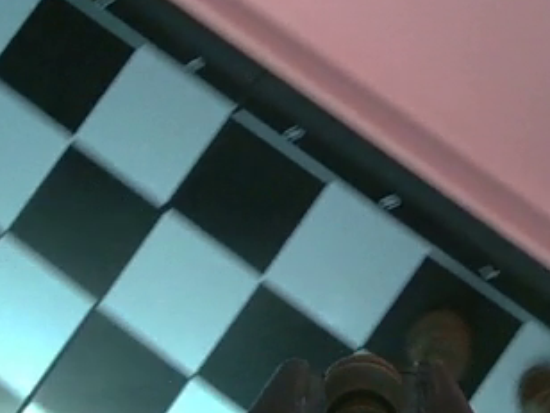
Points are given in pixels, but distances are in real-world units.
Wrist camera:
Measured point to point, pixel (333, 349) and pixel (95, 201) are 3.0 in apart.
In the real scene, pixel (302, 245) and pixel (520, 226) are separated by 2.3 in, point to point.
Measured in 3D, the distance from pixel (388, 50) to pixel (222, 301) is 3.3 in.
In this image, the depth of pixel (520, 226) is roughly 7.2 in.
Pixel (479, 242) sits 7.1 in from the camera.
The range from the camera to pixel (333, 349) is 7.4 in.
